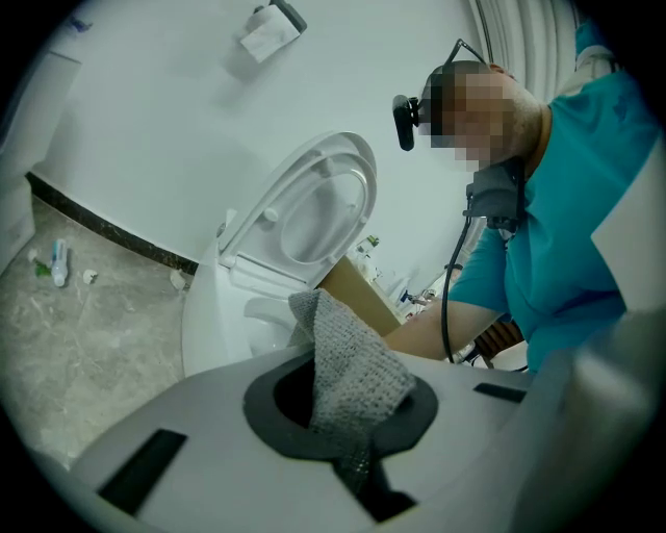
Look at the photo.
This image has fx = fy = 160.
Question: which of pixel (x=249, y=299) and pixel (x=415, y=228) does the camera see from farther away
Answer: pixel (x=415, y=228)

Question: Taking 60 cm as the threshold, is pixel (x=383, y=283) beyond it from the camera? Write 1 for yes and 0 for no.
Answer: 1

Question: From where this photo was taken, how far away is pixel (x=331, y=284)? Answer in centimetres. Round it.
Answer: around 65 cm

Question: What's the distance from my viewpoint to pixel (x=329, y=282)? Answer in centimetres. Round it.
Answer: around 66 cm

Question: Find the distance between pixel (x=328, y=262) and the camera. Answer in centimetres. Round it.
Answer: around 62 cm

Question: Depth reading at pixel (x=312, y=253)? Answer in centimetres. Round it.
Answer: around 58 cm

